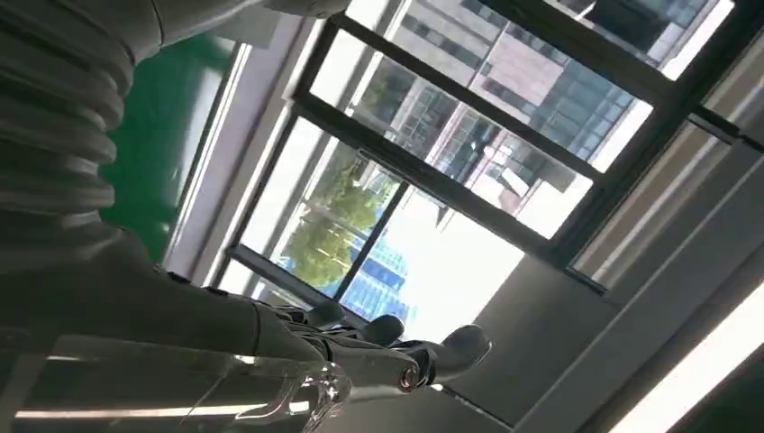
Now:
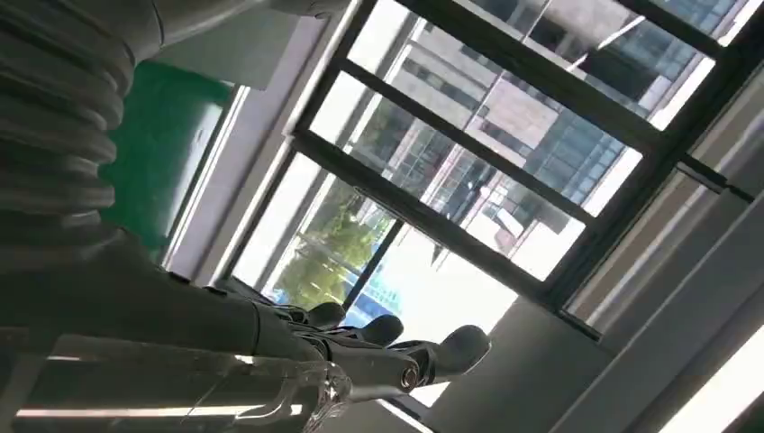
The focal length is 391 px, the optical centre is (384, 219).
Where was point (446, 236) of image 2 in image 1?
[451, 197]
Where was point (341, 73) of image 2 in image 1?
[340, 31]
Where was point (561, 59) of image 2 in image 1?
[568, 8]
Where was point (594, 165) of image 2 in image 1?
[600, 121]
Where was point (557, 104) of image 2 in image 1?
[563, 56]
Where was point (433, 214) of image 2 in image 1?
[438, 175]
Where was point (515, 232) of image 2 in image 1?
[520, 191]
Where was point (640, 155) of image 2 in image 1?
[650, 107]
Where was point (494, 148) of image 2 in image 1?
[498, 105]
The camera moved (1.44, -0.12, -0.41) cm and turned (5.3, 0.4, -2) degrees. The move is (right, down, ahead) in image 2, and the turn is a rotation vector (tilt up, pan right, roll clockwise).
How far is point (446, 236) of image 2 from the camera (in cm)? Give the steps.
Match in image 1: (451, 197)
Lens distortion: small
With the camera's turn undone = (451, 197) rotated by (-5.3, -0.4, 2) degrees = (448, 235)
Disparity in x = 448 - 446 = 2 px, too small to triangulate
Estimated depth ≈ 226.6 cm
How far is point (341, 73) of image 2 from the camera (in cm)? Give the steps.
Match in image 1: (340, 31)
Lens distortion: small
With the camera's turn undone = (340, 31) rotated by (-5.3, -0.4, 2) degrees = (345, 72)
Disparity in x = 345 - 341 = 4 px, too small to triangulate
Estimated depth ≈ 233.7 cm
